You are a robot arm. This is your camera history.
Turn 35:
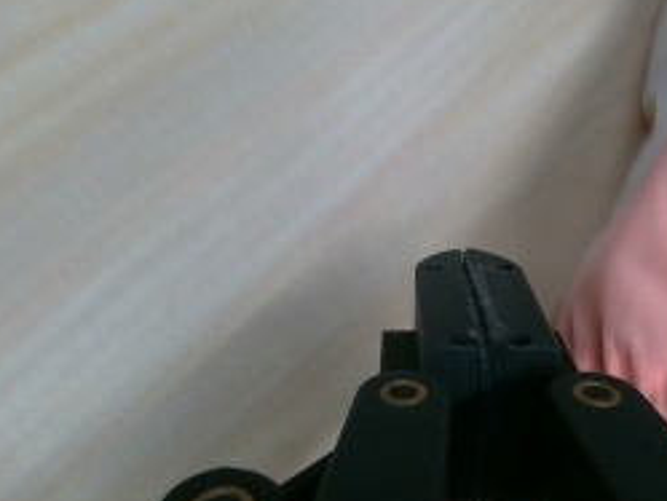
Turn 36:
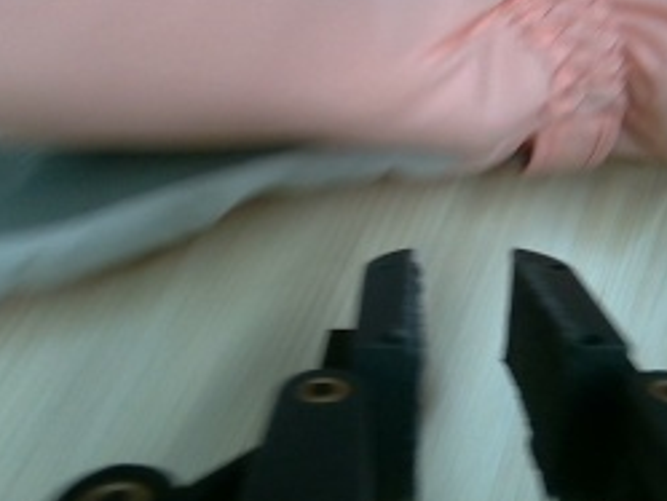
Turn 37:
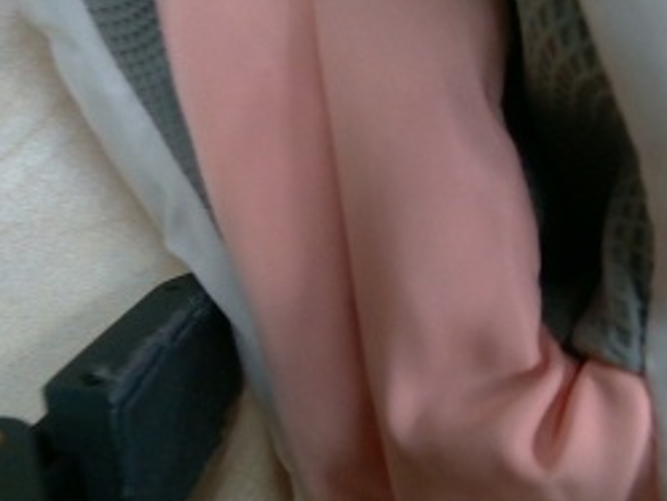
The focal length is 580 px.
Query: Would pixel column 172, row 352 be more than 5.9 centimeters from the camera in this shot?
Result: Yes
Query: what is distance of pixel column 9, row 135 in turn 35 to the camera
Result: Its depth is about 14.7 centimeters.
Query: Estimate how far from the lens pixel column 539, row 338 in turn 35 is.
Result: It's roughly 7.8 centimeters from the lens.
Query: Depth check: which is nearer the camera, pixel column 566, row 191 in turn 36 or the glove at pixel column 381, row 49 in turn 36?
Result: I'd say the glove at pixel column 381, row 49 in turn 36.
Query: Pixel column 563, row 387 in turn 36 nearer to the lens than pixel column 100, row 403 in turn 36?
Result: Yes
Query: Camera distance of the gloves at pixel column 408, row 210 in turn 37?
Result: Looks like 6.3 centimeters.
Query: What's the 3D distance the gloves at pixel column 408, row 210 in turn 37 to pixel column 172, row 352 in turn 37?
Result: ~3.4 centimeters
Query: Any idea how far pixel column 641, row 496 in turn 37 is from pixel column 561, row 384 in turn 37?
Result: Approximately 1.5 centimeters.
